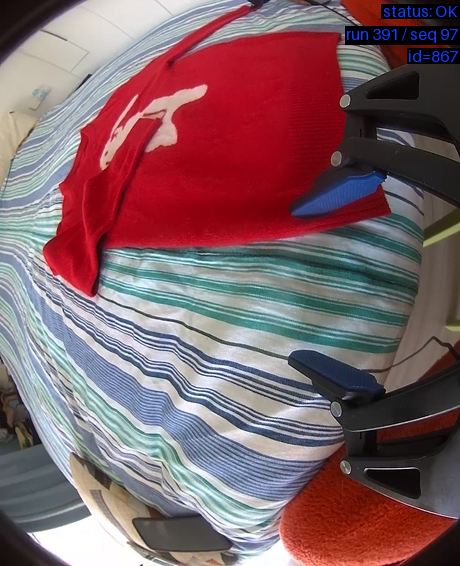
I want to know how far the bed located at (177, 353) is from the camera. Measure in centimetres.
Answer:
17.2
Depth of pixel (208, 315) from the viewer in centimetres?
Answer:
15.8
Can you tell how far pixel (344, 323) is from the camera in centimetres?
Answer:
11.8
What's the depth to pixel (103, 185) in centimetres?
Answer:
22.3
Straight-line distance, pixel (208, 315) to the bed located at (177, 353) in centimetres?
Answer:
4.8
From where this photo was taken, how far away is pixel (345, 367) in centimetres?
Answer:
8.4
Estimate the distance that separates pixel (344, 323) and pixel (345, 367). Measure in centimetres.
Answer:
3.9
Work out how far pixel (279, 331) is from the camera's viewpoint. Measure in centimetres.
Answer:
13.2
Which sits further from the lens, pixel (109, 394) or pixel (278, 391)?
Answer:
pixel (109, 394)
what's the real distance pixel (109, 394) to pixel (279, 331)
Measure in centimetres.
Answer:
22.9
